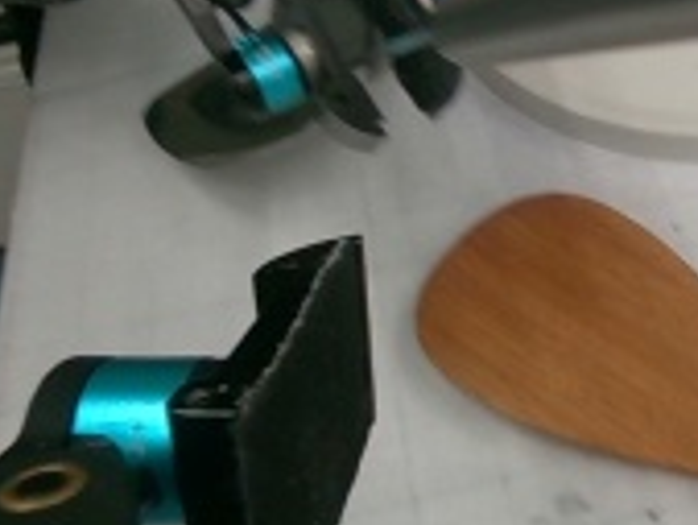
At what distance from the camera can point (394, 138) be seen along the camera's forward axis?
320 millimetres

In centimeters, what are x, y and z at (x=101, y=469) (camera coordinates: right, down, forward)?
(-1.8, 1.5, 7.1)

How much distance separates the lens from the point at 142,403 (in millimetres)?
80

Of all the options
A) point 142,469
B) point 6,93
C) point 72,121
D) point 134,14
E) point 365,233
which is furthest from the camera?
point 6,93

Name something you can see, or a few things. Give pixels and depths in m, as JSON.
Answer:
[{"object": "wooden spatula", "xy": [625, 341], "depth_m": 0.242}]

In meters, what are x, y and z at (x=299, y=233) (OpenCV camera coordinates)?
(-0.015, -0.010, 0.304)

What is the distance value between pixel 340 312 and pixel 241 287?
0.203 meters

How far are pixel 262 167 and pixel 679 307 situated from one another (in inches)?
6.11

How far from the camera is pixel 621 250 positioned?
0.259 metres

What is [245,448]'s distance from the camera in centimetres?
7.2

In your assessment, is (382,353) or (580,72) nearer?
(382,353)

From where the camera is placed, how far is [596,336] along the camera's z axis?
0.245 metres

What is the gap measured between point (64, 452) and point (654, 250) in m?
0.215

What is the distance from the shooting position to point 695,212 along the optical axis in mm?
270

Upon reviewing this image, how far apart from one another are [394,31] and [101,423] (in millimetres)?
150

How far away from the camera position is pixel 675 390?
0.752 feet

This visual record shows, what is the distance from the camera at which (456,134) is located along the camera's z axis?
1.033 ft
